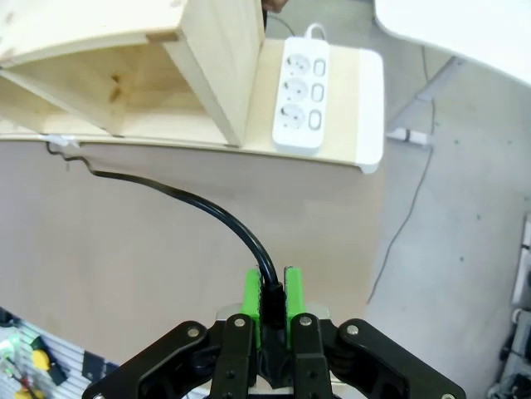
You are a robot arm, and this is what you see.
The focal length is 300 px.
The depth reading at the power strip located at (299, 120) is 39.4 cm.
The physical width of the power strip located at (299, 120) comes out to 6.8 cm.
